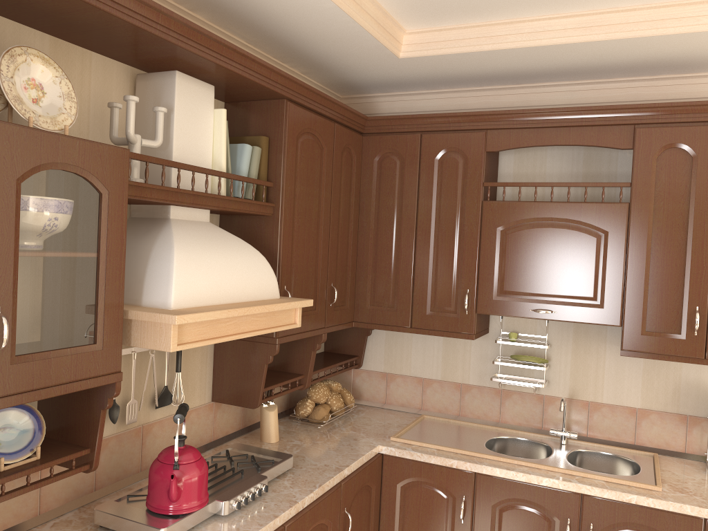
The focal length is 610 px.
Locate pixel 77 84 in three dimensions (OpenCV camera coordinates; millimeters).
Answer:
(-827, -541, 1835)

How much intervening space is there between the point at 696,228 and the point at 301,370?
174 centimetres

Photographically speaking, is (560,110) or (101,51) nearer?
(101,51)

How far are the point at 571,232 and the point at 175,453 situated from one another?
5.89 ft

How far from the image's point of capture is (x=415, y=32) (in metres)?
2.56

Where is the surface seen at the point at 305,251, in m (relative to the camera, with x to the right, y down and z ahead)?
(-0.20, -0.06, 2.55)

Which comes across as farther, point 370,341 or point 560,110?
point 370,341

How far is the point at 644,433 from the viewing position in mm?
2752

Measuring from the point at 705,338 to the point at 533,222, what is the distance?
805 millimetres

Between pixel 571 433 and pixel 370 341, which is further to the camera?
pixel 370 341

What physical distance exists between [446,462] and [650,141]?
1.54m

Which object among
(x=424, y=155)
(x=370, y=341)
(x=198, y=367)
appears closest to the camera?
(x=198, y=367)

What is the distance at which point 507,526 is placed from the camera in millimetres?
2429

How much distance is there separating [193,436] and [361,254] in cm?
115

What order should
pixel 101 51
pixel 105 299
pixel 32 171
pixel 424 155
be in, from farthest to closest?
pixel 424 155, pixel 101 51, pixel 105 299, pixel 32 171

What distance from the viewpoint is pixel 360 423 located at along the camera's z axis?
296cm

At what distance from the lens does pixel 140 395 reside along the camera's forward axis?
2144mm

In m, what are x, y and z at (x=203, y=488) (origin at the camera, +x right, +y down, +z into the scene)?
(-0.44, 0.66, 1.81)

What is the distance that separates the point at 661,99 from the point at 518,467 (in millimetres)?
1709

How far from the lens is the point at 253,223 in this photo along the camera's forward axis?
2.42 meters

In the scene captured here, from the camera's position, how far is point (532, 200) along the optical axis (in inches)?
116

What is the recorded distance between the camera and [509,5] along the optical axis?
2.26 meters

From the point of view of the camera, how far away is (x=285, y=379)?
2659 mm
